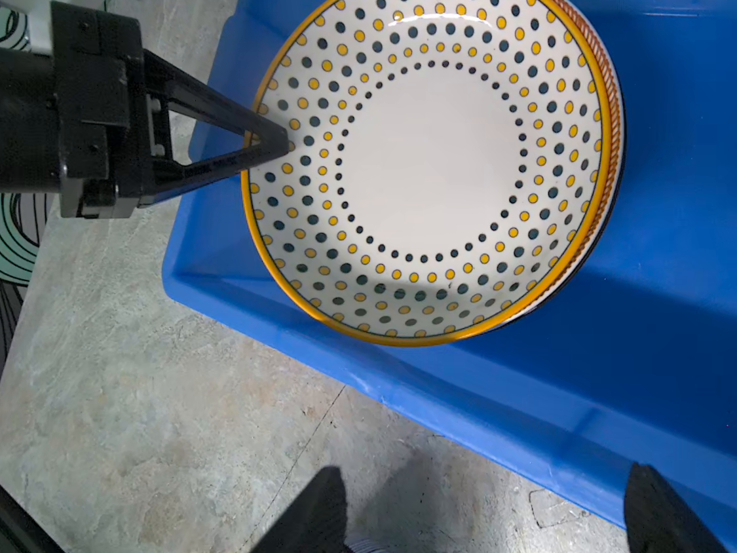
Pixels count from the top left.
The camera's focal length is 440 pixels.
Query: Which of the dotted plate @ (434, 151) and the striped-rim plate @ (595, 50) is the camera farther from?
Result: dotted plate
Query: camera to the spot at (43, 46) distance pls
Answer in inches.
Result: 8.8
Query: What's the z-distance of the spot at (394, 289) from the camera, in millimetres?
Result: 268
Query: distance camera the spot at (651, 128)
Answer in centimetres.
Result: 21.5
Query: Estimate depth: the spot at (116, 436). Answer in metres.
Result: 0.501
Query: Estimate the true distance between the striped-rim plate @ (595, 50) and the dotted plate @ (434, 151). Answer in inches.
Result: 4.2
